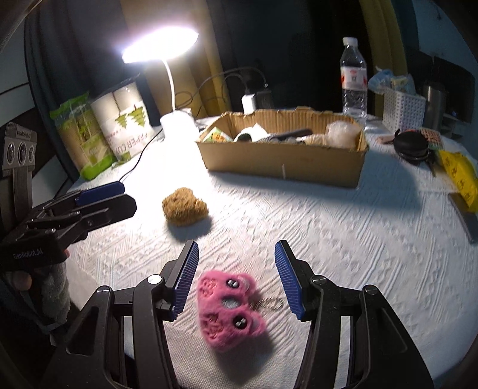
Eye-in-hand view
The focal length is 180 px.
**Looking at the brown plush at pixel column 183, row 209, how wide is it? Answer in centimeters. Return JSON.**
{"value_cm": 5.1}

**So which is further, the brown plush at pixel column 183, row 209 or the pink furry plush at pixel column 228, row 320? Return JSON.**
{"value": "brown plush"}

